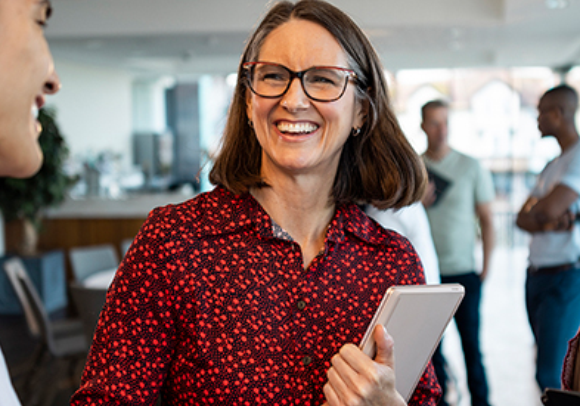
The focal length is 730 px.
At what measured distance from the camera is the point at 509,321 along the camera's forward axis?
24.5 feet

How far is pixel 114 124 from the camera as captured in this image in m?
13.2

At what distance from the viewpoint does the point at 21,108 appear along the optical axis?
0.74 meters

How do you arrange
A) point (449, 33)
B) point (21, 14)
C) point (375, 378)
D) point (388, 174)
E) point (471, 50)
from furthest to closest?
point (471, 50) > point (449, 33) > point (388, 174) > point (375, 378) > point (21, 14)

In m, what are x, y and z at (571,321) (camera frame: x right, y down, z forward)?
(1.34, 0.56, 3.39)

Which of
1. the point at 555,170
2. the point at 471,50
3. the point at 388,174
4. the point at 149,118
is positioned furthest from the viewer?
the point at 149,118

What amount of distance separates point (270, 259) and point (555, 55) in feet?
34.3

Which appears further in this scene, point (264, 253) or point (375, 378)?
point (264, 253)

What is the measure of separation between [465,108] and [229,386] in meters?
11.8

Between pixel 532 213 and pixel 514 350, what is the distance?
10.4 ft

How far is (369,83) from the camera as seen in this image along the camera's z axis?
4.93 ft

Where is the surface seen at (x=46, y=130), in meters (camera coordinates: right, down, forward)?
(-2.59, -0.77, 7.91)

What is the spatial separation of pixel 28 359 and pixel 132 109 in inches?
337

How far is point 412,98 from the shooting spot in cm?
1307

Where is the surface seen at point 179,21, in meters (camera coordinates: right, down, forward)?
(-1.21, -1.99, 8.08)

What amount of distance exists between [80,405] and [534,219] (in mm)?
2720

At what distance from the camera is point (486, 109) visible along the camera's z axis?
12.3 m

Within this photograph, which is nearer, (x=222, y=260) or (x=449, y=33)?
(x=222, y=260)

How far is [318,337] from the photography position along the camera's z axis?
129 cm

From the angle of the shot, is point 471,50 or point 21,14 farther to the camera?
point 471,50

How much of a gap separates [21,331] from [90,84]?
245 inches

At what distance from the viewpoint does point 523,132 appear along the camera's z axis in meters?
12.1

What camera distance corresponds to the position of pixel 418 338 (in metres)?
1.22
